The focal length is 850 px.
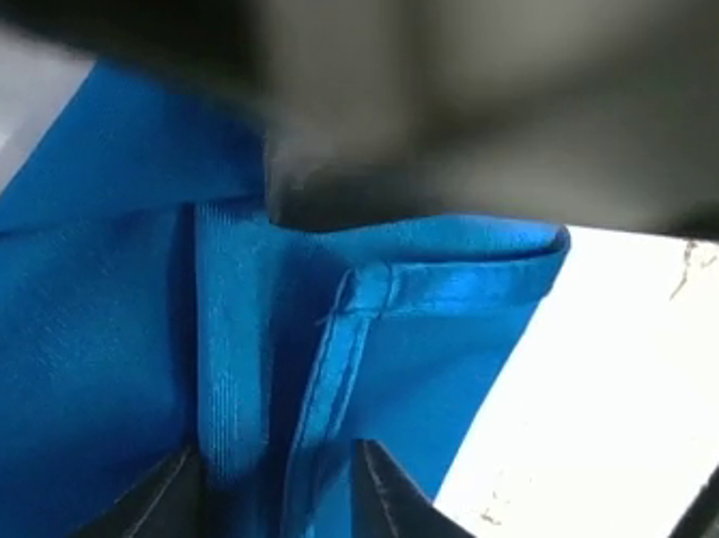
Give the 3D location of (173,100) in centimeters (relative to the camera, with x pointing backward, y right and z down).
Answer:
(-13.3, -2.9, -2.6)

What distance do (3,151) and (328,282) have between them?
6.1cm

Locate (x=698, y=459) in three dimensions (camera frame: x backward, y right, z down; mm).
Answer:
(-244, 98, 55)

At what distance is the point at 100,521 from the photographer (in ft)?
0.31

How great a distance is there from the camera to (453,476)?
0.19 meters

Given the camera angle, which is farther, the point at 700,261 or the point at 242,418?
the point at 700,261

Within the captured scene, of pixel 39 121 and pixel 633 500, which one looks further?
pixel 633 500

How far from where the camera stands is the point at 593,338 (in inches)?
8.12

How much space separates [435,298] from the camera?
16.7cm

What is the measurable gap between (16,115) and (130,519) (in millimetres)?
63

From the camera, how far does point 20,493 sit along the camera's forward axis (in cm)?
13.4

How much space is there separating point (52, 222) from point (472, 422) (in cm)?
10.4

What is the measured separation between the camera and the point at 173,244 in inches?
5.52

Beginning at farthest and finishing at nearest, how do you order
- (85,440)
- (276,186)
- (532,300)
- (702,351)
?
(702,351) → (532,300) → (85,440) → (276,186)

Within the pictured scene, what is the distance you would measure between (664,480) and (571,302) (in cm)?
7.5

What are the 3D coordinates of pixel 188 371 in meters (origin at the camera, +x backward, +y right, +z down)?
(-0.147, -0.030, 0.018)

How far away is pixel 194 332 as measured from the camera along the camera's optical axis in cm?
14.6

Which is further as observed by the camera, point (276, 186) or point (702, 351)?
point (702, 351)

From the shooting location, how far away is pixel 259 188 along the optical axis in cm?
14.3

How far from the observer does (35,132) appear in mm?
126

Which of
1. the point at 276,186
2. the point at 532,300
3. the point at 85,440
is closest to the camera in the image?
the point at 276,186

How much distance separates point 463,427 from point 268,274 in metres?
0.06

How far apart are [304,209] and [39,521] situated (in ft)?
0.24
